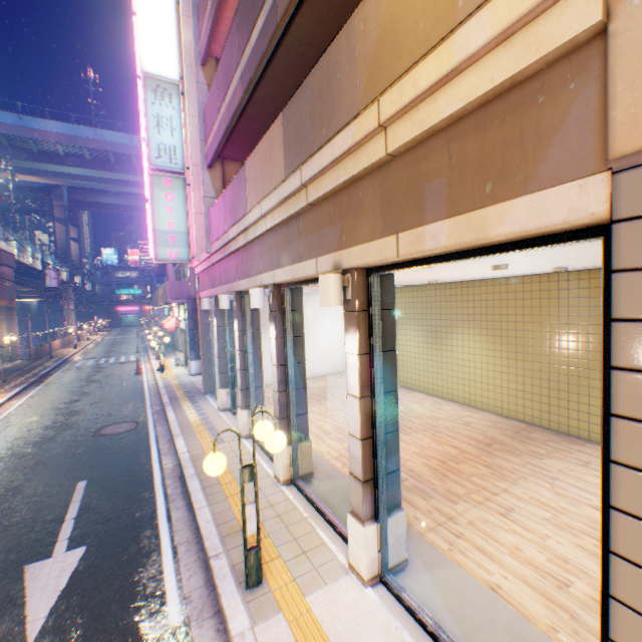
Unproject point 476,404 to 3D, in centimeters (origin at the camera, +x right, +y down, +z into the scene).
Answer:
(534, 287, 1099)

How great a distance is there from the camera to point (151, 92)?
1210 centimetres

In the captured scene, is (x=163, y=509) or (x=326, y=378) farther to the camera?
(x=326, y=378)

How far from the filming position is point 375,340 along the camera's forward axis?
13.9 ft

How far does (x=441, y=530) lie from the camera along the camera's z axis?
17.4 feet

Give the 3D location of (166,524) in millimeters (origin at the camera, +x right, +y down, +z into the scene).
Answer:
(-2910, 3814, 6027)

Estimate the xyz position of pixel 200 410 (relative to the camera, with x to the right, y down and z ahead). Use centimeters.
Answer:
(-451, 335, 1197)

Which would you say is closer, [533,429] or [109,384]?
[533,429]

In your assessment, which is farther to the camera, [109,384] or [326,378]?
[109,384]

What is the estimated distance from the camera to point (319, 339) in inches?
671

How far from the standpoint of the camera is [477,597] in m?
4.07

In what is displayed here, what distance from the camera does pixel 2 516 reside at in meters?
6.48

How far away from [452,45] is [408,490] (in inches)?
269

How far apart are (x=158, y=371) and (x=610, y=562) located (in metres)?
21.6

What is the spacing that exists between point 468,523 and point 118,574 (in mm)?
5646

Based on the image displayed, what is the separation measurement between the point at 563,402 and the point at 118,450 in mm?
12542

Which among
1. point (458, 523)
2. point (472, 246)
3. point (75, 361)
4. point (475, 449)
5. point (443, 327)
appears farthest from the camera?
point (75, 361)

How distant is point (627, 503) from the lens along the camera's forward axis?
1.84 meters

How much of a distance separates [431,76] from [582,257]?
4.55 m

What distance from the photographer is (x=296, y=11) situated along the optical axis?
5328 millimetres

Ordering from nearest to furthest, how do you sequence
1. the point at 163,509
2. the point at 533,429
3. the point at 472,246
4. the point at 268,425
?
1. the point at 472,246
2. the point at 268,425
3. the point at 163,509
4. the point at 533,429

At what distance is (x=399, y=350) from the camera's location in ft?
46.3

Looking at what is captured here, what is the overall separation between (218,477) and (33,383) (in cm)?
1837
